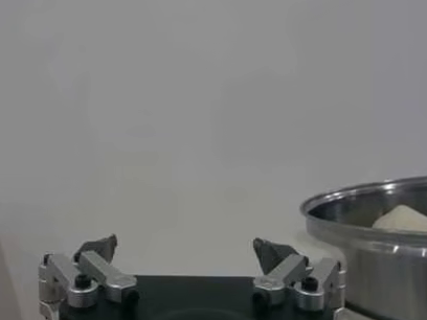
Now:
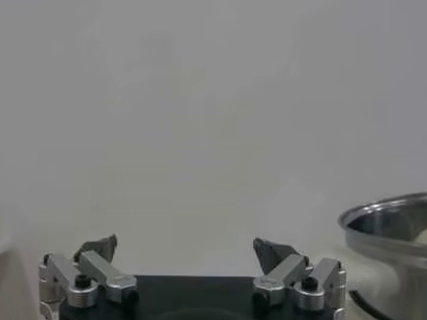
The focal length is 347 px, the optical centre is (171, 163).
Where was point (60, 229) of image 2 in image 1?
[38, 215]
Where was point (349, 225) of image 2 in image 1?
[310, 212]
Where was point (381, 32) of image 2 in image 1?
[354, 27]
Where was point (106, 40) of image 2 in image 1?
[85, 27]
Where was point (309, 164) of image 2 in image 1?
[282, 154]
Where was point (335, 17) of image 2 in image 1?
[311, 10]
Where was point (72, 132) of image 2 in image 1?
[51, 119]
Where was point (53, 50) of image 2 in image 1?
[32, 36]
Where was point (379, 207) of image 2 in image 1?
[340, 195]
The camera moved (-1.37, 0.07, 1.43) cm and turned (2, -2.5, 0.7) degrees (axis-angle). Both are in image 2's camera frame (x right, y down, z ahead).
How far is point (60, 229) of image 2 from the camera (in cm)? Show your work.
In image 1: (38, 215)
Lens distortion: small
Without the rotation = (38, 215) rotated by (-2, 2.5, -0.7) degrees = (55, 228)
Shift in x = 55 - 60 = -5 px, too small to triangulate
Depth: about 68.3 cm
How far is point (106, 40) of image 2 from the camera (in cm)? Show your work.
In image 1: (85, 27)
Lens distortion: small
Without the rotation = (85, 27) rotated by (-2, 2.5, -0.7) degrees = (100, 43)
Shift in x = 100 - 106 = -6 px, too small to triangulate
Depth: about 66.8 cm
